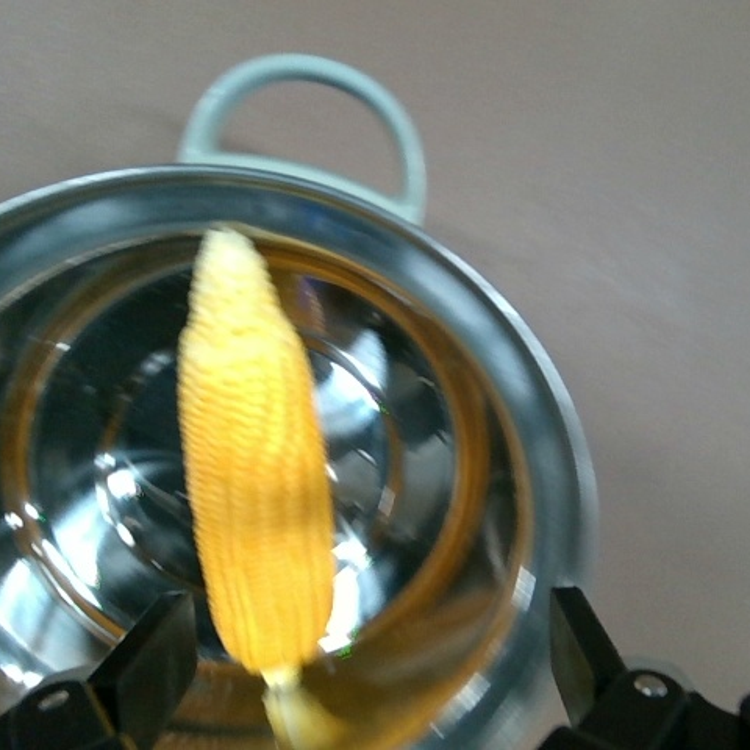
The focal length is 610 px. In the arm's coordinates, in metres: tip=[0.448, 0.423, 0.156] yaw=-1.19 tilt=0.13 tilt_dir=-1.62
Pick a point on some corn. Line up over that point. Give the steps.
Corn: pixel (252, 444)
Where the gripper would land: (358, 467)
Offset right in the picture ≈ -0.037 m
Offset up in the picture ≈ 0.031 m
Picture right, in the arm's axes = (cos(yaw), sin(yaw)) = (cos(-1.19), sin(-1.19)) = (0.372, -0.928)
Picture up, in the arm's axes = (-sin(yaw), cos(yaw)) = (0.928, 0.372)
Move = offset right × picture right + offset up × picture up = -0.037 × (0.372, -0.928) + 0.031 × (0.928, 0.372) = (0.015, 0.046) m
New position = tip + move = (0.448, 0.423) + (0.015, 0.046) = (0.463, 0.469) m
Distance to move = √(0.015² + 0.046²) = 0.048 m
Lined up before moving (within 0.02 m)? 0.048 ≥ 0.02, so no
